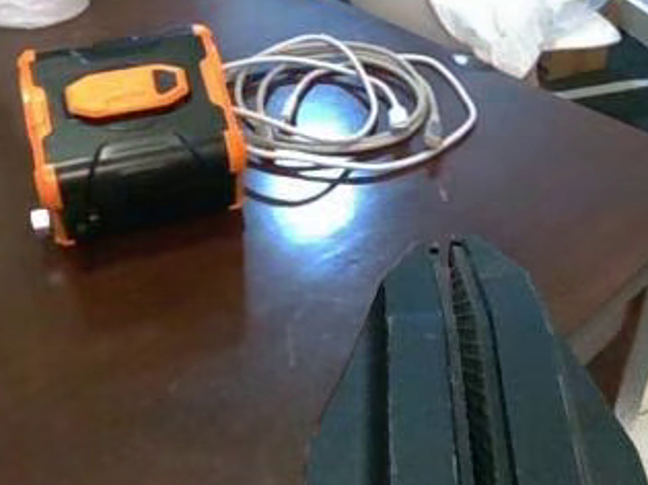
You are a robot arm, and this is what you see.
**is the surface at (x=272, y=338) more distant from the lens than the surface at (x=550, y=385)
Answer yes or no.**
yes

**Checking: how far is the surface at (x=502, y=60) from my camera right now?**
1007 millimetres

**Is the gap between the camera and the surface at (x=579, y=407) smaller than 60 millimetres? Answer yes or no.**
no

